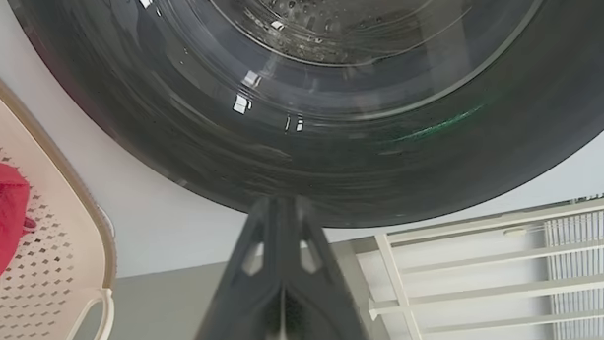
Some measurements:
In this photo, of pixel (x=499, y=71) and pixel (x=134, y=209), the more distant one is pixel (x=134, y=209).
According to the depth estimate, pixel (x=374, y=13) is 399mm from the camera.
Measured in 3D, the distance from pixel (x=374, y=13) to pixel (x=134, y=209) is 338mm.
